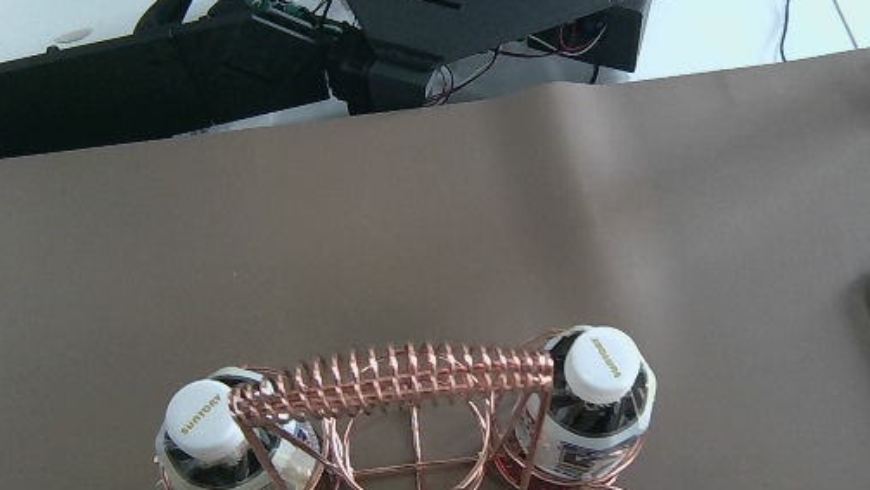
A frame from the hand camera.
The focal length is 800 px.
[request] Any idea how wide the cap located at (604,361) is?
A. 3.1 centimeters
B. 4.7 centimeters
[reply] A.
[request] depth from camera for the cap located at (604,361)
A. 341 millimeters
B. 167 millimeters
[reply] A.
